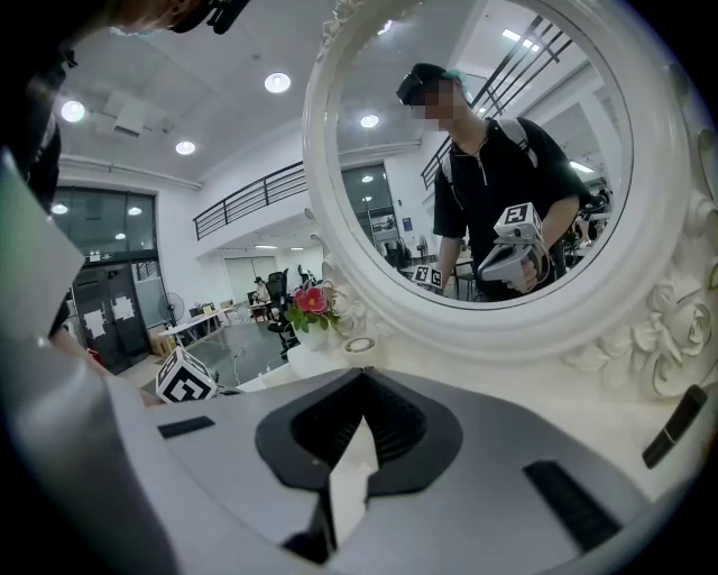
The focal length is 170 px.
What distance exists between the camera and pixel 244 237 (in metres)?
3.804

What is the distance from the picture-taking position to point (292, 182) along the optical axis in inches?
135.71

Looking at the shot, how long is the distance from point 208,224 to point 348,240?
5860mm

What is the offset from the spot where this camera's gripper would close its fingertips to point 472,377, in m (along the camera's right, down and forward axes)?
(0.142, 0.059, 0.065)

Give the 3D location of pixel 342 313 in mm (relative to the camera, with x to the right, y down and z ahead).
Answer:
(-40, 56, 342)

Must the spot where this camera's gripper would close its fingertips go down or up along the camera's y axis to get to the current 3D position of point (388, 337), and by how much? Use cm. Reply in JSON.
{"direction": "down", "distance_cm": 3.4}

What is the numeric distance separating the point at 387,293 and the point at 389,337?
0.082 metres

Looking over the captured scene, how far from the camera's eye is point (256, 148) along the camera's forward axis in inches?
129.90

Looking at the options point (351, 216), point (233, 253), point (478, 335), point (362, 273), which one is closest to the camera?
point (478, 335)

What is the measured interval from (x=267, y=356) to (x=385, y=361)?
251.5 centimetres

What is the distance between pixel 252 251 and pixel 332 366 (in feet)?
18.015

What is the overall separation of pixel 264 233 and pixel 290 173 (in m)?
1.612

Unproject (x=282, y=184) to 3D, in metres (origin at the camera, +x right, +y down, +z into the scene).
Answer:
(-1.901, -2.406, 3.462)

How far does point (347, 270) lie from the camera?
0.299 metres

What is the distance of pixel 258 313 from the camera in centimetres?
408.2

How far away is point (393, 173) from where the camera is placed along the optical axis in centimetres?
365.1

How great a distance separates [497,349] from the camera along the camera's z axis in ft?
0.479

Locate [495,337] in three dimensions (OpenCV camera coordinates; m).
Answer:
(0.140, 0.054, 0.148)

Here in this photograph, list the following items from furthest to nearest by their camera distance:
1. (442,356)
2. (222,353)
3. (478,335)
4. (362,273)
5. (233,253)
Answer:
(233,253), (222,353), (362,273), (442,356), (478,335)

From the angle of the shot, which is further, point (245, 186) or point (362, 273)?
point (245, 186)

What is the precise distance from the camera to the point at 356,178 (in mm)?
3572

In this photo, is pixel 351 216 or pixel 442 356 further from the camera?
pixel 351 216

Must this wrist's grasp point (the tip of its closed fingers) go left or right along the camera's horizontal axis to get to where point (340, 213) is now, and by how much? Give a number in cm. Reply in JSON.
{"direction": "left", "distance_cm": 3.6}

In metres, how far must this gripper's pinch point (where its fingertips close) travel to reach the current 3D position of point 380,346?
0.177

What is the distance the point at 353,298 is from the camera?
32.7 cm

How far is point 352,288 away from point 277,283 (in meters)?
3.074

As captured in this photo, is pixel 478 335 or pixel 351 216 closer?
pixel 478 335
